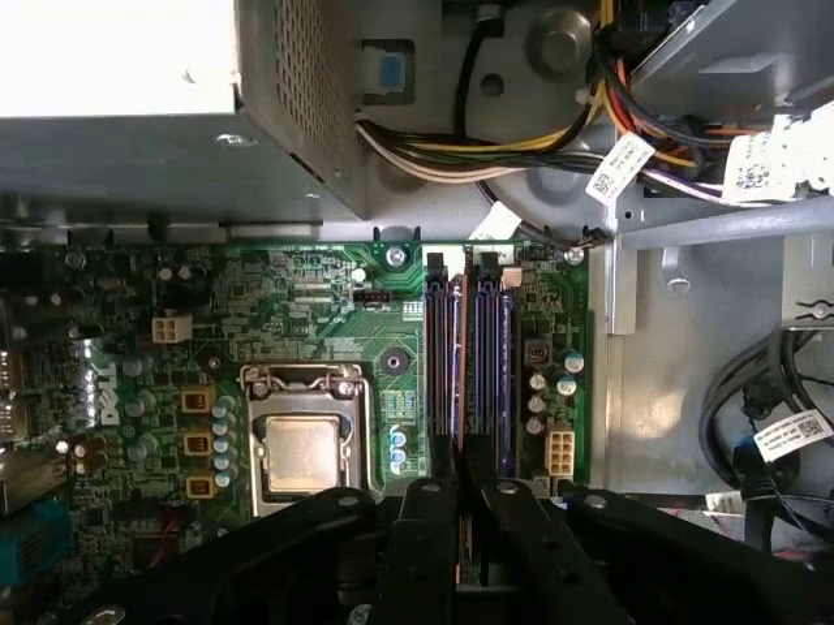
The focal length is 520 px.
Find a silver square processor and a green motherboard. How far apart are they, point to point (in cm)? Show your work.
Silver square processor: pixel (302, 461), depth ≈ 21.4 cm
Green motherboard: pixel (210, 384), depth ≈ 21.6 cm
Gap across the image ≈ 5.1 cm
Depth gap = 21.6 − 21.4 = 0.2 cm
Distance = √(gap across the image² + depth gap²) = √(5.1² + 0.2²) = 5.1 cm
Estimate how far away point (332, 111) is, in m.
0.142
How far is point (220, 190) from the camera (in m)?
0.131
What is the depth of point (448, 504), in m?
0.113
